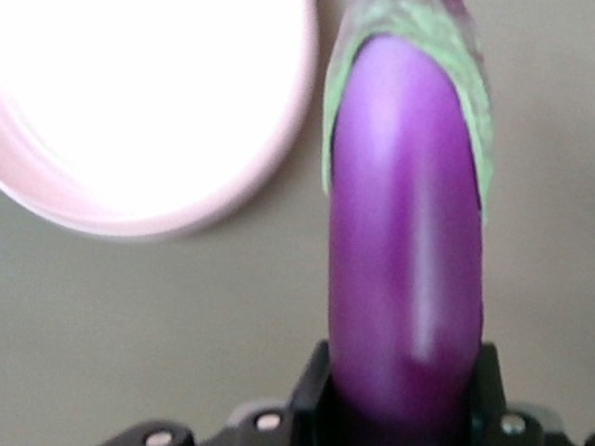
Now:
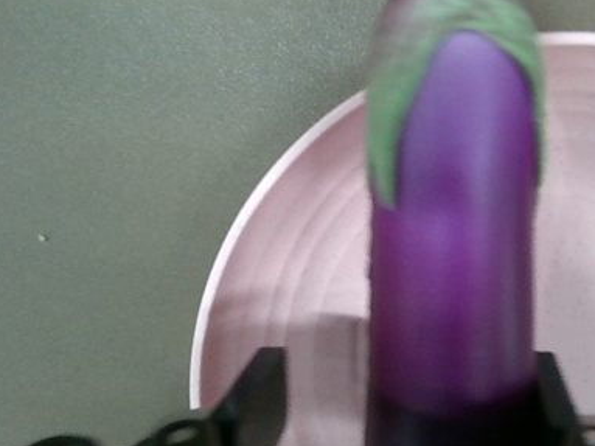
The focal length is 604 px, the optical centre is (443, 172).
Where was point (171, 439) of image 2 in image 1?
on the gripper
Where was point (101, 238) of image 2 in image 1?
out of view
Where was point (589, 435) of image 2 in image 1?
on the gripper
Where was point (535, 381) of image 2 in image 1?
on the gripper
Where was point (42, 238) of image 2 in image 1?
out of view
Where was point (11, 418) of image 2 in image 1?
out of view
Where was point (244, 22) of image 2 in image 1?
out of view
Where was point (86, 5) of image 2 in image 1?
out of view
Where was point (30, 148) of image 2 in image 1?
out of view
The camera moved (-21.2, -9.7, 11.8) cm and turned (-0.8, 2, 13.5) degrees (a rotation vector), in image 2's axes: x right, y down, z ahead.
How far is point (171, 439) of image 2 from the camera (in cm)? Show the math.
Same point in image 1: it moves with the camera, so can't triangulate
Estimated depth: about 11.1 cm
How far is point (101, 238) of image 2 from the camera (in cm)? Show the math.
Same point in image 1: out of view, so can't triangulate
Estimated depth: about 18.6 cm
